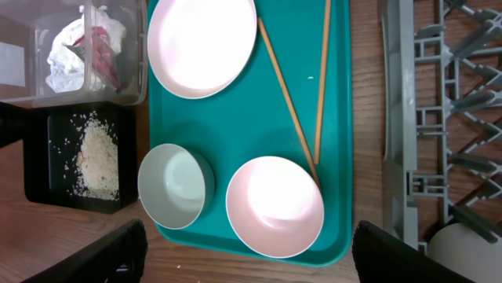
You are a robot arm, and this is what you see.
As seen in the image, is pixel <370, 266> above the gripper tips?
No.

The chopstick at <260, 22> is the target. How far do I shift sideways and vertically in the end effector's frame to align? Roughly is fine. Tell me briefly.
You'd move 1 inch right and 3 inches up.

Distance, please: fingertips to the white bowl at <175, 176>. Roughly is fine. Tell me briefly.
Roughly 13 inches.

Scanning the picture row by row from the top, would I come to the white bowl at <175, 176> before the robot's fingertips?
Yes.

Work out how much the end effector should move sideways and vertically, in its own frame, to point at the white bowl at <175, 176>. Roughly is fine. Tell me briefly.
Move the gripper 5 inches left and 6 inches down.

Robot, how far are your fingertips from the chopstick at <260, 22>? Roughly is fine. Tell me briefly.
Approximately 12 inches.

